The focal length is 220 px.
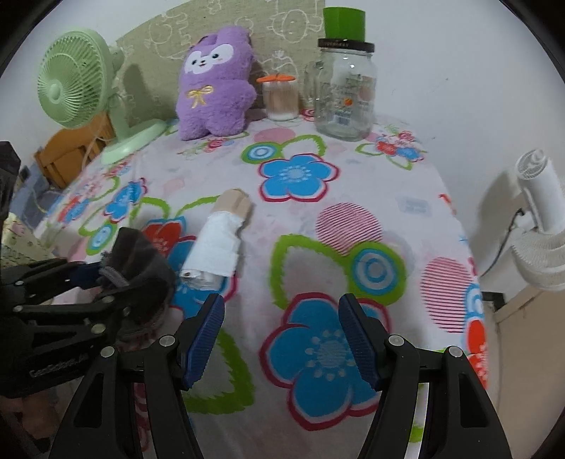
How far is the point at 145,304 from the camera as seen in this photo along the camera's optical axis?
0.383 feet

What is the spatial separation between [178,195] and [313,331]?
189mm

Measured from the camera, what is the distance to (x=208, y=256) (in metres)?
0.135

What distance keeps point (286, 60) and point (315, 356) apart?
0.429m

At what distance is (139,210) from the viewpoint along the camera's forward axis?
0.676 feet

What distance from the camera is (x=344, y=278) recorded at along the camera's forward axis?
0.140 m

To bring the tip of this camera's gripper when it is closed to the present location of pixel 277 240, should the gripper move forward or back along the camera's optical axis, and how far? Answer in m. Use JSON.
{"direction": "forward", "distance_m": 0.035}

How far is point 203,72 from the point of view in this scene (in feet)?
0.780

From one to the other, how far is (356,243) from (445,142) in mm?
388

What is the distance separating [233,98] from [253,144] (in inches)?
3.42

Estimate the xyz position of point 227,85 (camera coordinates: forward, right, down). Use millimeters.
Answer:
(250, -78, -229)

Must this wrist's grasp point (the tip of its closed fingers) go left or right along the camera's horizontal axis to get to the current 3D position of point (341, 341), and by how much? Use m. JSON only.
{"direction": "right", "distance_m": 0.034}

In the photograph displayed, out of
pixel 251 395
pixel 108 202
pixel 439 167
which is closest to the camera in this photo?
pixel 251 395

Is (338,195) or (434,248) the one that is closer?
(434,248)

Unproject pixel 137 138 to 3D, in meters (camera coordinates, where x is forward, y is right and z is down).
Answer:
(0.327, -0.283, -0.204)

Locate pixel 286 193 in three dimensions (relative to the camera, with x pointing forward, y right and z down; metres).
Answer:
(0.198, 0.005, -0.045)

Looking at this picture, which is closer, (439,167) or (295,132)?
(295,132)

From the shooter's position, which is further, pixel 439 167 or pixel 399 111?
pixel 439 167

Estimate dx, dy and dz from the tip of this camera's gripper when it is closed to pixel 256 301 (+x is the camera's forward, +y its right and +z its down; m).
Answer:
(0.005, -0.017, 0.002)

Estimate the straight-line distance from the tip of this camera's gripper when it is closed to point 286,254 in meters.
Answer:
0.038

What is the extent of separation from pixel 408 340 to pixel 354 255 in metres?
0.071

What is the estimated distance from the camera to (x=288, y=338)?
118 millimetres

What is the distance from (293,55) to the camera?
0.279 meters

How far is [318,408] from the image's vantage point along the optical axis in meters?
0.091

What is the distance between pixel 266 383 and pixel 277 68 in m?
0.445

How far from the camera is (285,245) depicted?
161mm

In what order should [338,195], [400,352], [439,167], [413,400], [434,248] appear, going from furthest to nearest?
[439,167], [338,195], [434,248], [400,352], [413,400]
